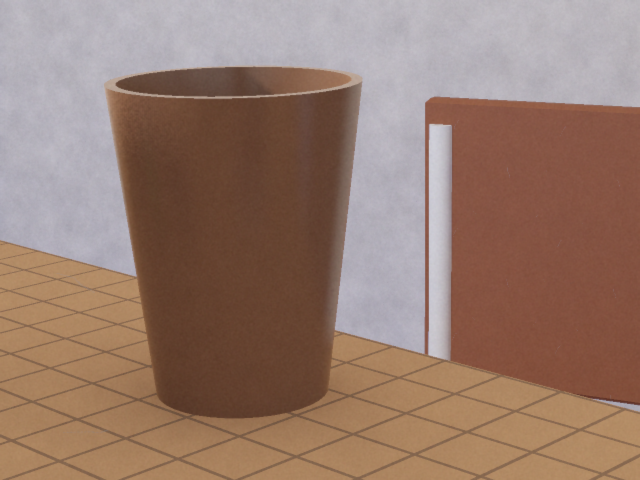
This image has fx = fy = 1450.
<question>So which is further, the spot at (120, 254) or the spot at (139, 285)?</question>
<answer>the spot at (120, 254)</answer>
<question>For the cup near (237, 228) and the spot at (358, 170), which is farther from the camera?</question>
<answer>the spot at (358, 170)</answer>
<question>What distance separates the spot at (214, 403) from the camera?</question>
<answer>38.5 cm</answer>
<question>What's the depth of the spot at (271, 92) in this frame?</question>
<answer>41.9 cm</answer>
<question>What's the depth to the spot at (130, 284)?</question>
<answer>52.0 cm</answer>
<question>What is the depth value of the spot at (368, 117)?</question>
<answer>251.3 cm</answer>
